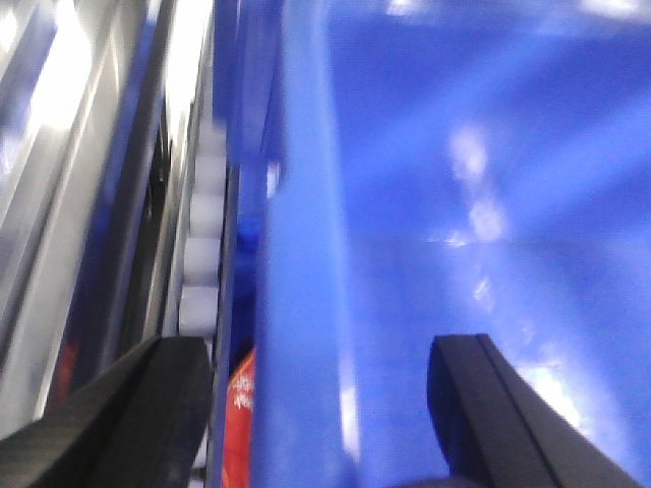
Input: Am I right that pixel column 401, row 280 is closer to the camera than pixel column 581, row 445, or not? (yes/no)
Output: no
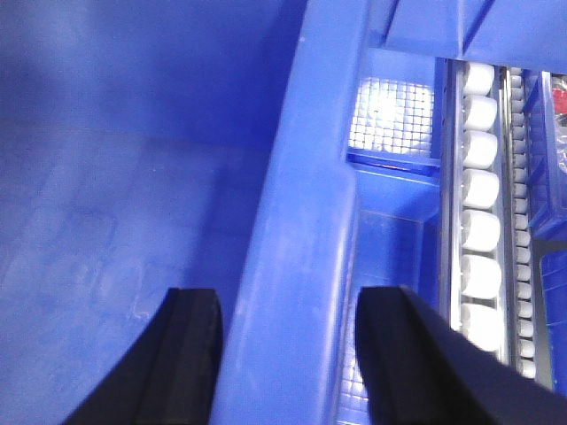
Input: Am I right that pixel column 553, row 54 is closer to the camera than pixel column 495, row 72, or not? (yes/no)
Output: yes
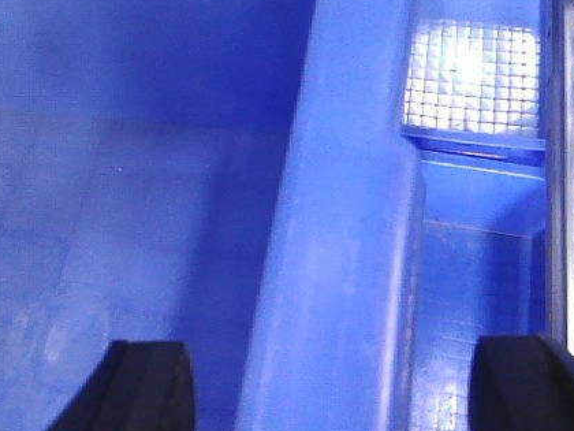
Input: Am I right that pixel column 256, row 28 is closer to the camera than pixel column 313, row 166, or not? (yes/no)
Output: no
